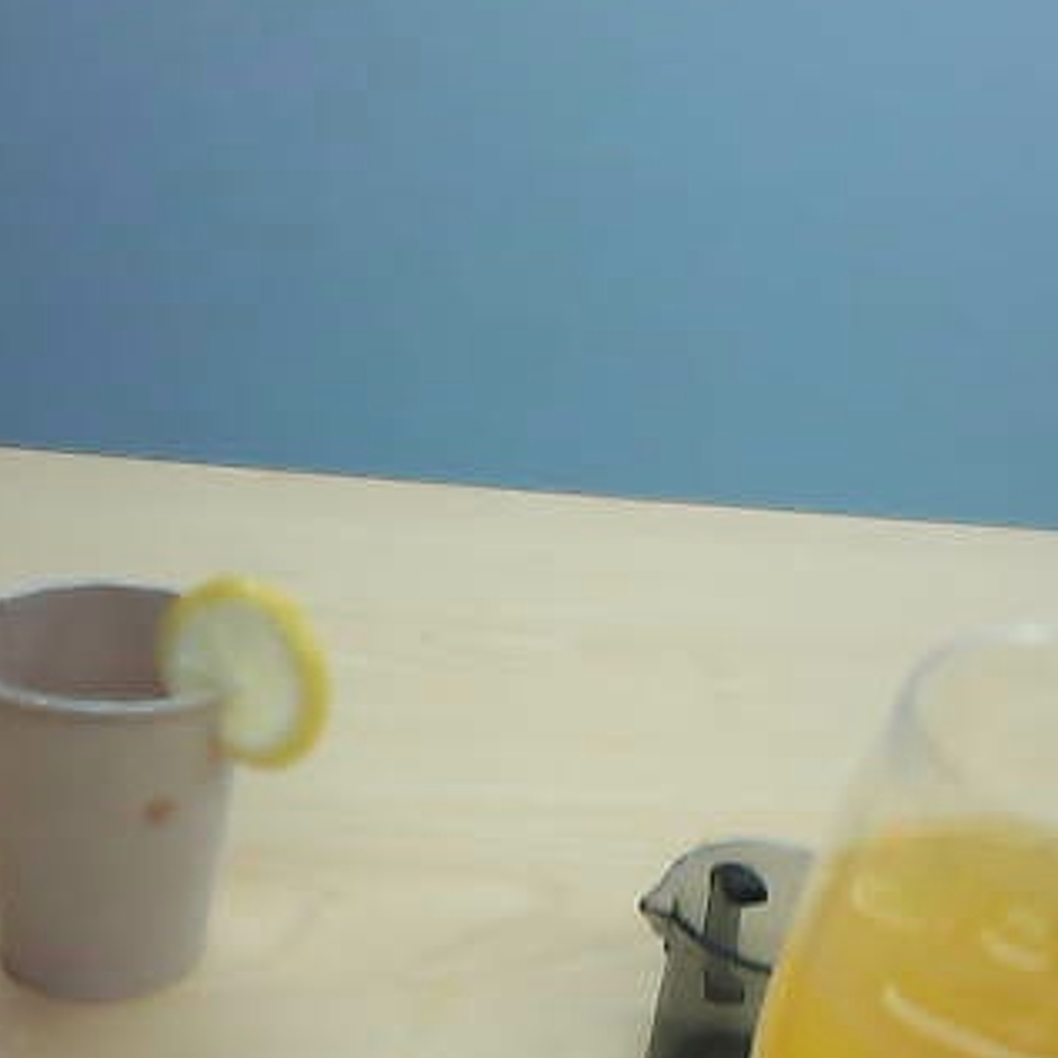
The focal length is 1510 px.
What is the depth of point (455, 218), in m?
1.750
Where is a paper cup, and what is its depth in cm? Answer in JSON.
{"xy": [101, 779], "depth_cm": 36.1}
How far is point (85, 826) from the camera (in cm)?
36.7
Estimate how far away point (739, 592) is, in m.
0.721
